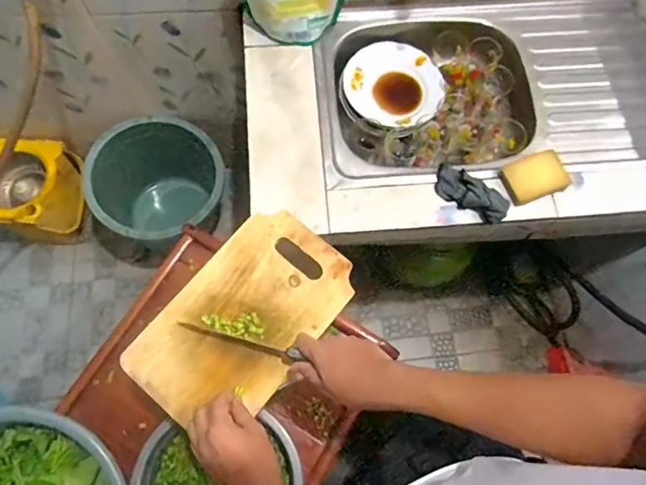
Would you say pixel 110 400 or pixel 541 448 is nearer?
pixel 541 448

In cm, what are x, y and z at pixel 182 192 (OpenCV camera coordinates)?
(-44.9, -16.0, 151.1)

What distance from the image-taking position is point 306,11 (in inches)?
33.96

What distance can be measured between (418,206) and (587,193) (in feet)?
1.20

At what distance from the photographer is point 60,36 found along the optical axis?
99.5 cm

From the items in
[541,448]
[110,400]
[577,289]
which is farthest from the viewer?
[577,289]

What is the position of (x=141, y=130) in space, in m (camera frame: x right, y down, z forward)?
(-0.522, -0.321, 1.362)

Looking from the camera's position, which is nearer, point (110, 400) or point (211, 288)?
point (211, 288)

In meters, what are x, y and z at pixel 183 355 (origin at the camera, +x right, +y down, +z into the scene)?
(-0.178, 0.143, 0.604)

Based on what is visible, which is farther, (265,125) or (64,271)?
(64,271)

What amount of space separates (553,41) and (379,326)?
2.859ft

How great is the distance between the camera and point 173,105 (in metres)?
1.26

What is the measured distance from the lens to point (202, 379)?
0.60 meters

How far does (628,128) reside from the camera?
0.90 meters

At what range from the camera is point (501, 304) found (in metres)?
1.39

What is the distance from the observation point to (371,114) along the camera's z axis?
963 millimetres

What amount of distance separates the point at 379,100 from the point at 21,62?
0.80 meters

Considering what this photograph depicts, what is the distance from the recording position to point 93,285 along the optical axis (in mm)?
1464

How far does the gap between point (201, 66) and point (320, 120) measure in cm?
41.7

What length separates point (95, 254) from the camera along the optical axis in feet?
4.92

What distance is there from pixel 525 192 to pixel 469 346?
69.0 cm

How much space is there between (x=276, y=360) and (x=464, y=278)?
0.95 meters

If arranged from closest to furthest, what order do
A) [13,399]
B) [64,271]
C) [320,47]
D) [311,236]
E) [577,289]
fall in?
[311,236]
[320,47]
[577,289]
[13,399]
[64,271]
